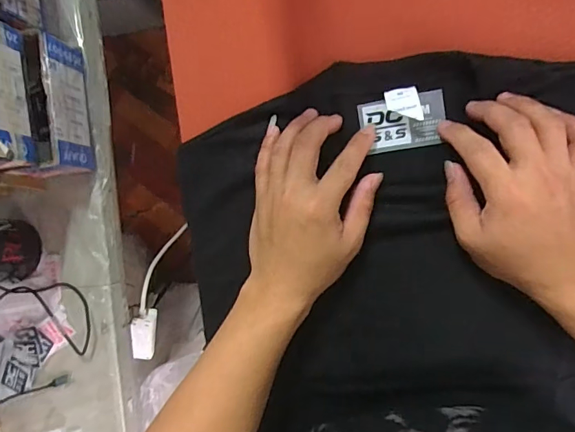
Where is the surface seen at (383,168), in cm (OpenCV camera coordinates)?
(7.9, -3.9, 35.5)

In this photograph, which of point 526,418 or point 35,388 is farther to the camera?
point 35,388

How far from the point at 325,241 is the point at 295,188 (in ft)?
0.154

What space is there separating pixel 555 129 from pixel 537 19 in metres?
0.102

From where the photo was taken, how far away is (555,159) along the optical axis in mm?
305

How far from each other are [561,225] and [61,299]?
0.575 meters

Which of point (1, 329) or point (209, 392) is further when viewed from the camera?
point (1, 329)

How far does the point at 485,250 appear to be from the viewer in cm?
31.8

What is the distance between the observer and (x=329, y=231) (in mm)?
323

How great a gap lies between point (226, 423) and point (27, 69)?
1.438ft

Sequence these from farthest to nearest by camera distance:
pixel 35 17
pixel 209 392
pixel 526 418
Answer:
pixel 35 17, pixel 526 418, pixel 209 392

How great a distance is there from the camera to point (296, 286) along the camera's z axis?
0.330 metres

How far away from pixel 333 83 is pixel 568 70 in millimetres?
180

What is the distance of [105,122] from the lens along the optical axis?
0.587 meters

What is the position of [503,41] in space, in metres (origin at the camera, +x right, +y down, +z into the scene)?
(0.178, -0.144, 0.353)

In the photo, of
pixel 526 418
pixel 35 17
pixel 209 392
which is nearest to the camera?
pixel 209 392

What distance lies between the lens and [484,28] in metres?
0.354

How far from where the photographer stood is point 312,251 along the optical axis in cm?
32.4

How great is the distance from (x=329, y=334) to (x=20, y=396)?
1.570ft

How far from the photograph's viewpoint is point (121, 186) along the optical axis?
1.358 meters

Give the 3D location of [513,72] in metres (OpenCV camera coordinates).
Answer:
(0.176, -0.112, 0.334)

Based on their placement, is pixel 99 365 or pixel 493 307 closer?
pixel 493 307

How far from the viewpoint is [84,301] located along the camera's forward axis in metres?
0.567
